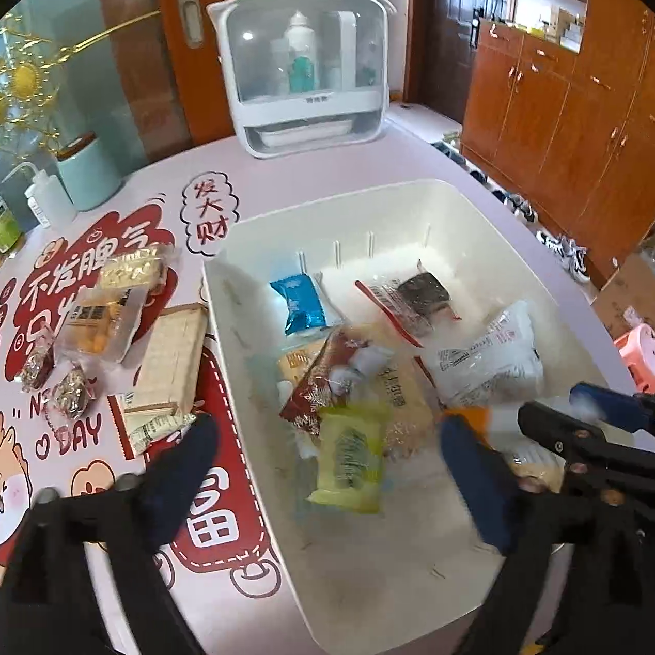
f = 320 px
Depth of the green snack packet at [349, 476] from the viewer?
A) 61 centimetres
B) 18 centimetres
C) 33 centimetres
B
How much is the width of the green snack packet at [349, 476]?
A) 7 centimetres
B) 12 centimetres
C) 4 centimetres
C
